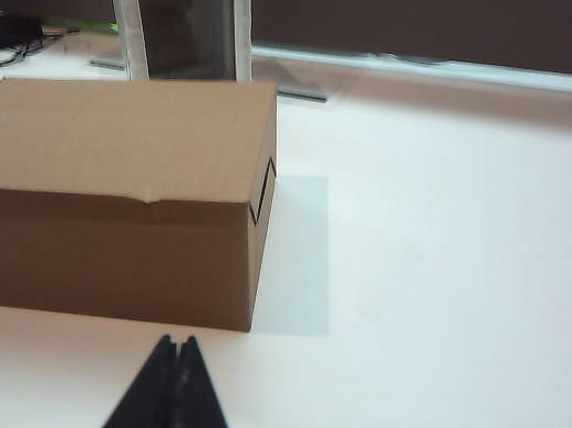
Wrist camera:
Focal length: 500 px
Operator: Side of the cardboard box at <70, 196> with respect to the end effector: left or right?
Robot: Left
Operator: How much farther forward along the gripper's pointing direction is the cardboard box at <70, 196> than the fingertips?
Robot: 15.2 cm
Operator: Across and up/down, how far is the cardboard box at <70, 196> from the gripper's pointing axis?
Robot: Left by 7.7 cm, down by 7.2 cm
